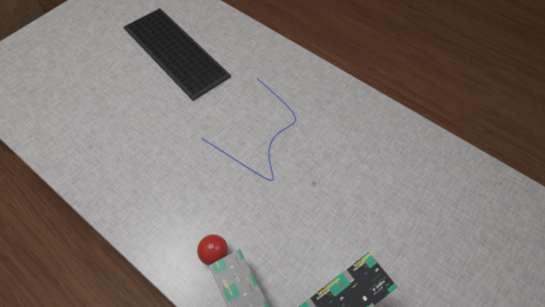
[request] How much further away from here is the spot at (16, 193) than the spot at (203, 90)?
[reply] 69.7 centimetres
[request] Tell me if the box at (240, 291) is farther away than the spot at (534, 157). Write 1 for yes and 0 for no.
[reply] 0
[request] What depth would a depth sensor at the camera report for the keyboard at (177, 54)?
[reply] 103.3 centimetres
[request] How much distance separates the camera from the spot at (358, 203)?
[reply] 84.0 centimetres
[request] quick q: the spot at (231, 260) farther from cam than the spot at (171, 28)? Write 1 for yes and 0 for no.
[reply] 0
